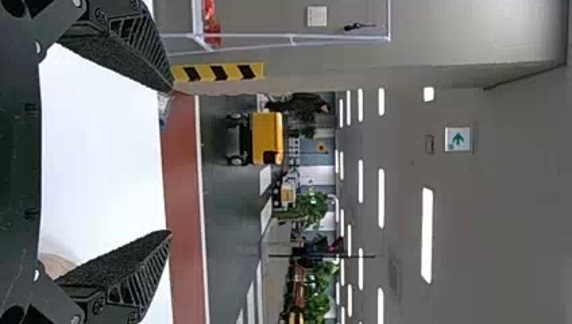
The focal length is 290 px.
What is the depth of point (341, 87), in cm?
249.3
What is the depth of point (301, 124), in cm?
1099.8
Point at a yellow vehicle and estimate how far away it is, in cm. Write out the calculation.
Position in the image: (256, 128)
Edges: (255, 112), (255, 164)
Size in the image = 164 − 112 = 52 px
Physical size ≈ 71.0 cm
Distance = focal length × physical size ÷ size in the image = 290 × 71.0 ÷ 52 = 396.0 cm
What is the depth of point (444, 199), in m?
3.42
